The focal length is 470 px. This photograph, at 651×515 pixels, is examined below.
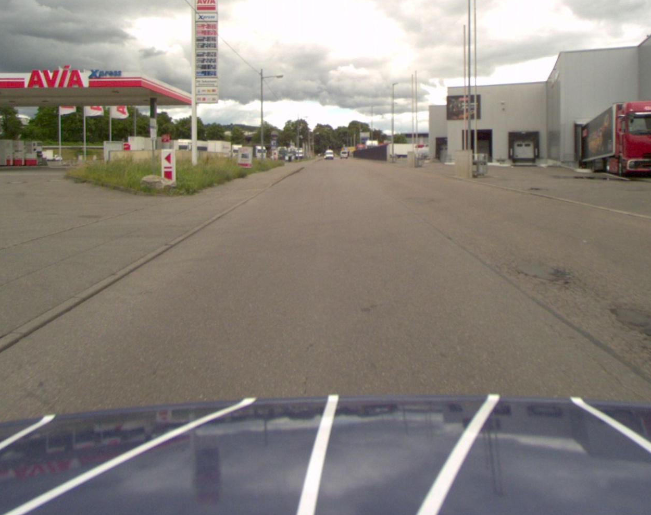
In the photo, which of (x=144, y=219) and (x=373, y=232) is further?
(x=144, y=219)

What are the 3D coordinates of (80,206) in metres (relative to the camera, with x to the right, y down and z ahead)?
(-7.05, -1.51, 13.77)

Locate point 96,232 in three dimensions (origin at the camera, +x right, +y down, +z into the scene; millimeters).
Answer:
(-4619, -546, 9733)

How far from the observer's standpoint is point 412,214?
11.3m

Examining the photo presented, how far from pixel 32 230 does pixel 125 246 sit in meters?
2.84

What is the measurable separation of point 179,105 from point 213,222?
27.0 m

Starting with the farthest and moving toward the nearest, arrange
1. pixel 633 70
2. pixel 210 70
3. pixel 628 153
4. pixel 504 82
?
1. pixel 504 82
2. pixel 633 70
3. pixel 210 70
4. pixel 628 153

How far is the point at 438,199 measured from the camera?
14300 mm

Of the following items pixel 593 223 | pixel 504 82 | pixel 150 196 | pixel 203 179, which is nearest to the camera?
pixel 593 223

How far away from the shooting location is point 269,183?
74.6 ft

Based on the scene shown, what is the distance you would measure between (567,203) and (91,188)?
641 inches

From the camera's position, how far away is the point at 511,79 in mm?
53328

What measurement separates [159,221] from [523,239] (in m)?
7.99

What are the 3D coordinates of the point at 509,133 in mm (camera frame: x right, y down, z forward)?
(22045, -14763, 54679)

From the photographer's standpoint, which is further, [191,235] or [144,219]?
[144,219]

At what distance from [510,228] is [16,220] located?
11.0 meters

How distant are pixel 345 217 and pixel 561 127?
33.7 meters

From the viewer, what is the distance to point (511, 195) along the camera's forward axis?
14827 mm

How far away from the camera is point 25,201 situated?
14.6 m

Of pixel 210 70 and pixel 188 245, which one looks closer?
pixel 188 245

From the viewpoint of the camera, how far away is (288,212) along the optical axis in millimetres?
13122

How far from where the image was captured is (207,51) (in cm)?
2472

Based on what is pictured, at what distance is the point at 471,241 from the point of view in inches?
320
